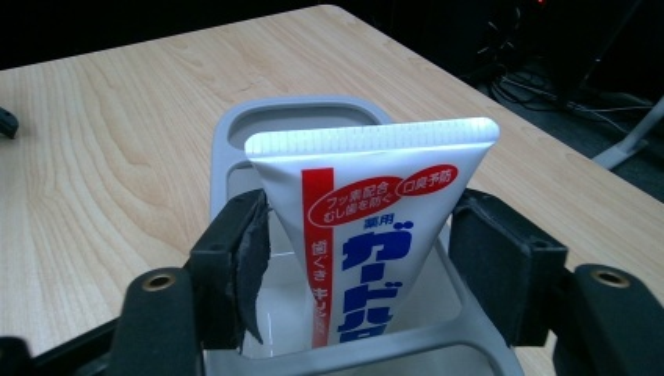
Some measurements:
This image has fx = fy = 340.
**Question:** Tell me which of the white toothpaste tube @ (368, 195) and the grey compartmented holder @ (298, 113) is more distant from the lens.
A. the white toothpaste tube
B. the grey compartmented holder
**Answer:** B

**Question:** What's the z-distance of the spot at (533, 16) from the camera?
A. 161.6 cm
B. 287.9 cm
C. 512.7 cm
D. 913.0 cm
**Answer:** A

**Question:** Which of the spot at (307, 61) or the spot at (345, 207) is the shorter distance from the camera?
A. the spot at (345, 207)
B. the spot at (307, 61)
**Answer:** A

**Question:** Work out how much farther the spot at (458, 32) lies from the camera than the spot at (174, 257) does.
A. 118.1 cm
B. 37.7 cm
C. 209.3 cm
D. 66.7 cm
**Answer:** A

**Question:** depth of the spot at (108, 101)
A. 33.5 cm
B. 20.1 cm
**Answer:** A

